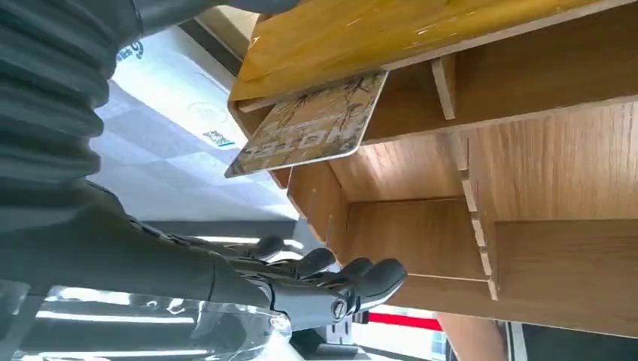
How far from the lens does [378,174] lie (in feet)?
0.75

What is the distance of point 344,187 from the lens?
9.90 inches

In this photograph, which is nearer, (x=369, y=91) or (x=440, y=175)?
(x=369, y=91)

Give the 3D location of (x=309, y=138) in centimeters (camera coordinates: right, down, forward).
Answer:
(-0.3, -1.6, 11.4)

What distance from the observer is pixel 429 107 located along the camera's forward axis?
0.447 ft

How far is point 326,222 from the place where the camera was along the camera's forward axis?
229mm

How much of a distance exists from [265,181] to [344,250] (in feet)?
8.29

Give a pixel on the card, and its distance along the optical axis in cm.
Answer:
[309, 123], 12.2 cm

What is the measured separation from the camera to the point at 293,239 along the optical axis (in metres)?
3.74

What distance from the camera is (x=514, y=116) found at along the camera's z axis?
0.376 feet

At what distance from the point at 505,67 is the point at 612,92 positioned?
0.119 ft

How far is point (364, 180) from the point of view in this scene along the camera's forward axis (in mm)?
239

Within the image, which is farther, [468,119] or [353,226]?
[353,226]

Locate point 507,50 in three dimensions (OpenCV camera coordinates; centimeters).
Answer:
(7.6, -5.3, 13.0)

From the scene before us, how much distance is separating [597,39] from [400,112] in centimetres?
7.1

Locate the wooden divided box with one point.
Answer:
[542,165]

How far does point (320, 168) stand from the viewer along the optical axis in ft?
0.75

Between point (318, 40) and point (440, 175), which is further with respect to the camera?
point (440, 175)

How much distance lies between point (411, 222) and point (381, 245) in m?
0.03
